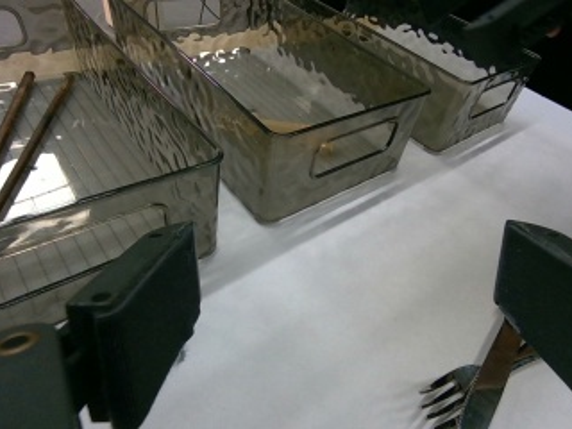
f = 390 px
Find the depth of pixel (342, 68). Roughly 35.9 cm.
Depth reading at pixel (462, 378)? Roughly 20.8 cm.
Is pixel (92, 238) less than 30 cm out from the lens? True or false? True.
Pixel (40, 242) — depth? Roughly 16.7 cm.
Tell me the distance between the camera and pixel (331, 61). Roughly 36.7 cm.
Say the depth of pixel (426, 276). Roughly 25.9 cm.
the depth at pixel (286, 403)? Roughly 19.3 cm.
